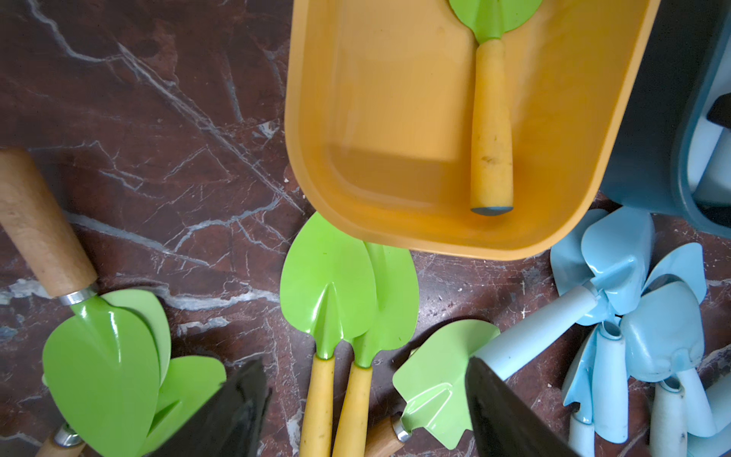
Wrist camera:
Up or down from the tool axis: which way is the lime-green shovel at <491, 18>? up
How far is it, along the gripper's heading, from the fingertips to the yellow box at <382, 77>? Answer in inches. 5.2 inches
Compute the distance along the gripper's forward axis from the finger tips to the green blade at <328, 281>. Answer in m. 0.090 metres
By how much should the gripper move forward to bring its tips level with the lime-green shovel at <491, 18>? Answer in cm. 14.0 centimetres
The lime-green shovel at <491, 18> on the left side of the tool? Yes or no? no
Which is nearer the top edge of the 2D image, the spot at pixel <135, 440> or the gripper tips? the gripper tips
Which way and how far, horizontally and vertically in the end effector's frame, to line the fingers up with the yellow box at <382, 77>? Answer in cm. right: 1.2 centimetres and up: 9.5 centimetres
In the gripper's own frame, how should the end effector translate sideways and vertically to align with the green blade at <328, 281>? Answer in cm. left: 2.6 centimetres and down: 3.1 centimetres
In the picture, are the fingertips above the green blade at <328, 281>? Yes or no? no
